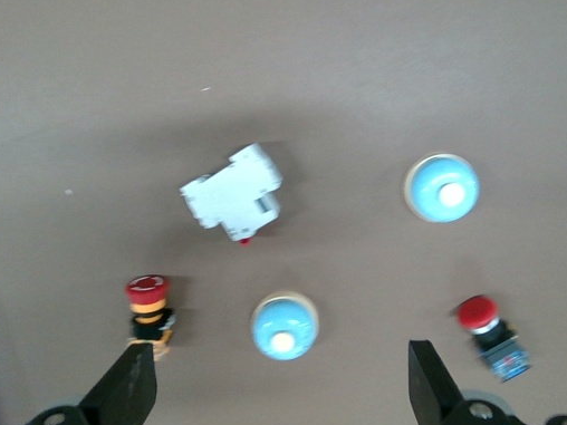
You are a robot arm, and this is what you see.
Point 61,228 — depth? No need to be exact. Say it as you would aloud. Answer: Forty-four centimetres.
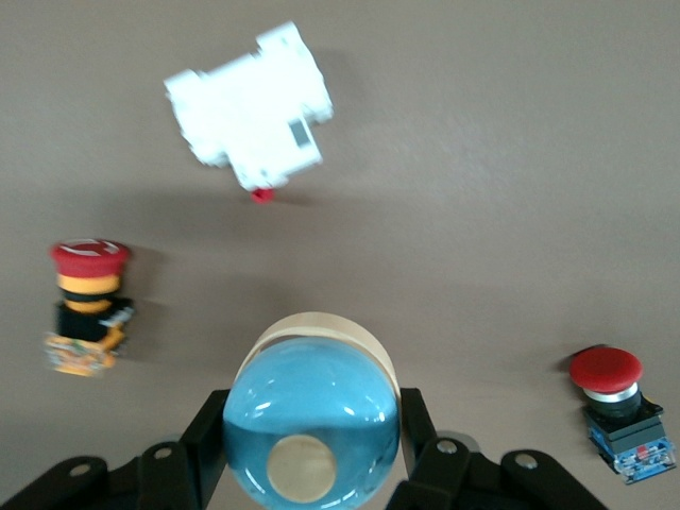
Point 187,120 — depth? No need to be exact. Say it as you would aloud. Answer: Twenty-one centimetres.
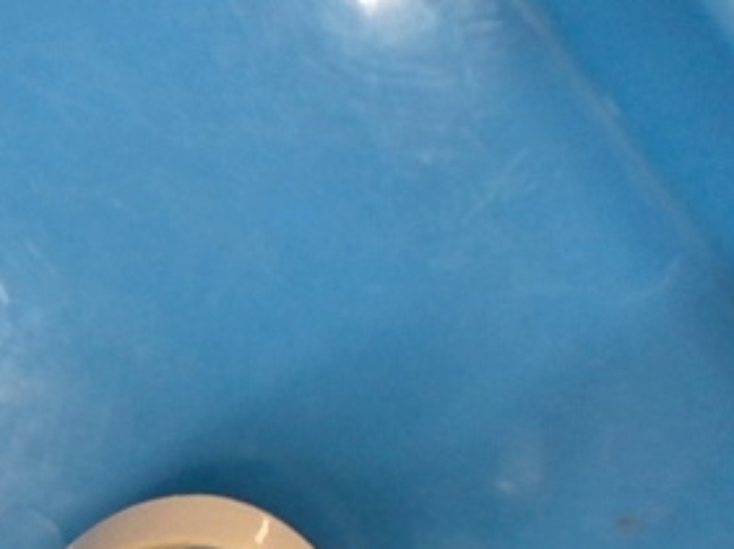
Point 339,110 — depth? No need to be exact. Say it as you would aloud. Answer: Fifteen centimetres.
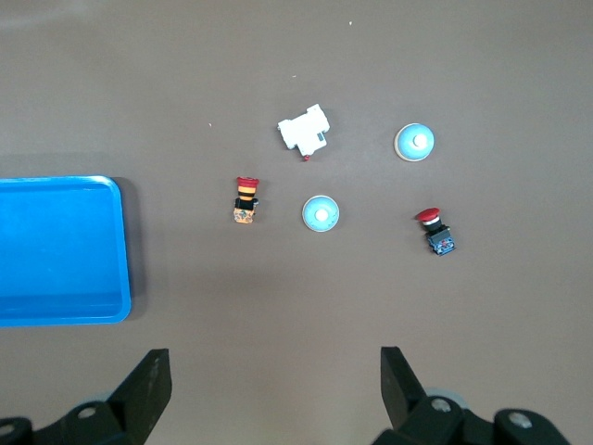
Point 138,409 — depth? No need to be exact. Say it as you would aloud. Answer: Twelve centimetres.
